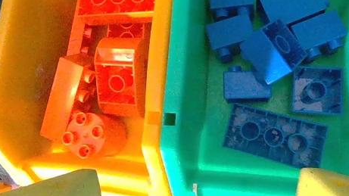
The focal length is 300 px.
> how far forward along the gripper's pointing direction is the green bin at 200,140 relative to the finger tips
4.0 in
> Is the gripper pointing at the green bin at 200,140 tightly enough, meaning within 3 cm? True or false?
False
